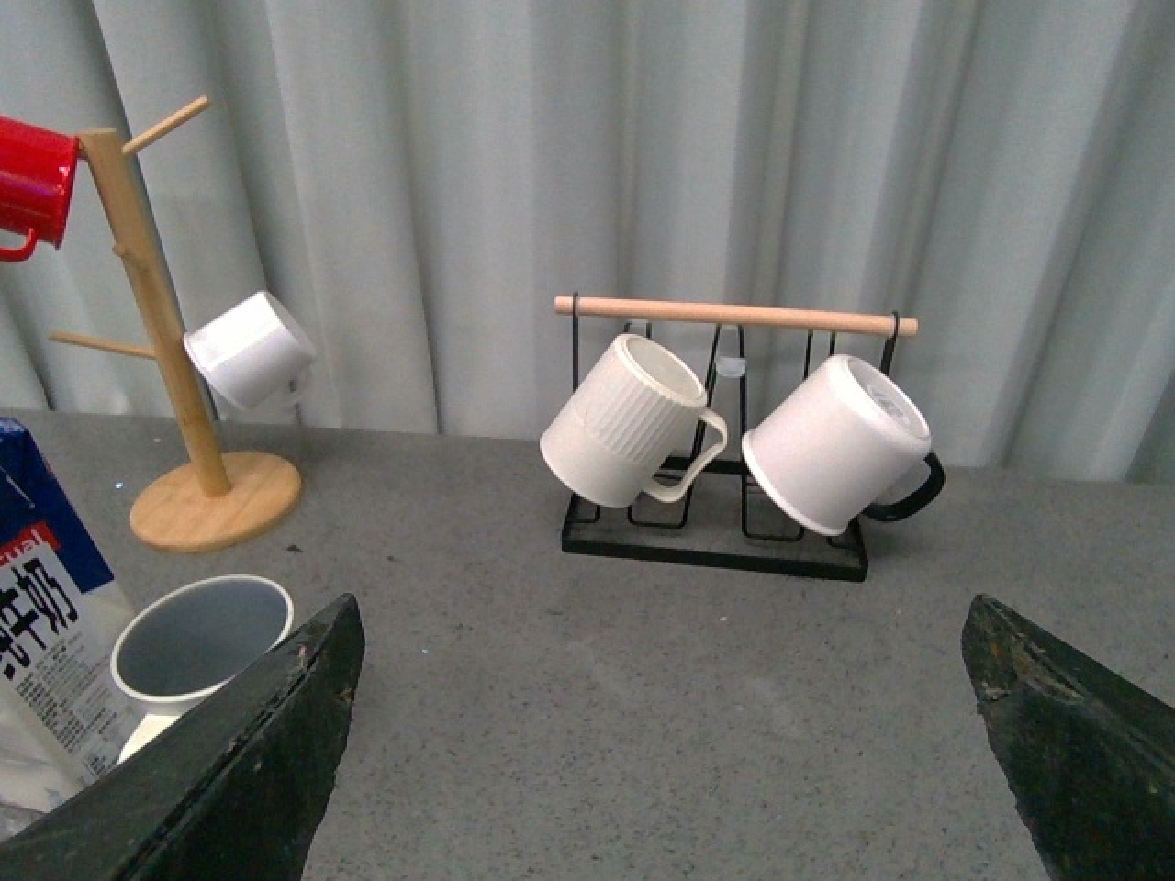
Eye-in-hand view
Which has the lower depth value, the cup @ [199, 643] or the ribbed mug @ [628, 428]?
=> the cup
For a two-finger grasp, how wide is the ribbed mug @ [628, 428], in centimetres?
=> 10.6 cm
